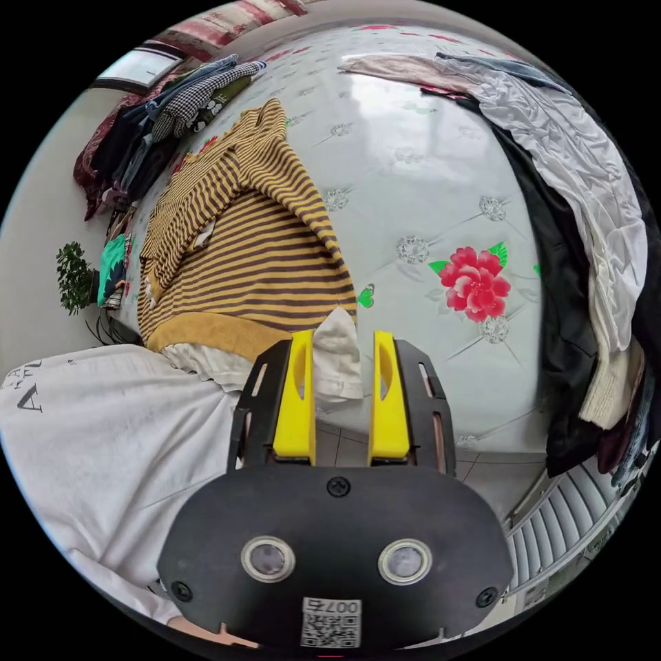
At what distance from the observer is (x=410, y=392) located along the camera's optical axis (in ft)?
0.25

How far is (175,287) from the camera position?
0.34 metres

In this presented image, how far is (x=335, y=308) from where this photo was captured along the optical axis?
209 mm

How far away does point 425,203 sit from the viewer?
177mm

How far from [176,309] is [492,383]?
0.53 metres

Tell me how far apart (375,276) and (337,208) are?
0.10m

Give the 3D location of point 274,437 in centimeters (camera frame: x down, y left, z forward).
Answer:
(3.7, 2.0, 6.2)

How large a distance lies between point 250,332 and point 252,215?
0.588 feet

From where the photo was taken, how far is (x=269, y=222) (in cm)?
23.8

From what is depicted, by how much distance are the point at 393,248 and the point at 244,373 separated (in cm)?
27.4

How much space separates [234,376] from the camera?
29.3 cm

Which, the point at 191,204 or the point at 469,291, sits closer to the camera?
the point at 469,291

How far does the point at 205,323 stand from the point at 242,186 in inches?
9.41

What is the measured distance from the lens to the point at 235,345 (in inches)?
10.61

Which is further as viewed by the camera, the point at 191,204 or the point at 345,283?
the point at 191,204

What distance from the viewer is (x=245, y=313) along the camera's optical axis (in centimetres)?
26.0

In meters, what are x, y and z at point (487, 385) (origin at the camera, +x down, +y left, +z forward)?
(0.055, -0.171, 0.165)

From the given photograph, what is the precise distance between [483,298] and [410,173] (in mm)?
172

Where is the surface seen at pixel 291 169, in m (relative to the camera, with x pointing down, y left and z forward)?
(-0.242, 0.055, 0.219)

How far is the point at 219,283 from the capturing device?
0.28 meters

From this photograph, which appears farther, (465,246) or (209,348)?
(209,348)
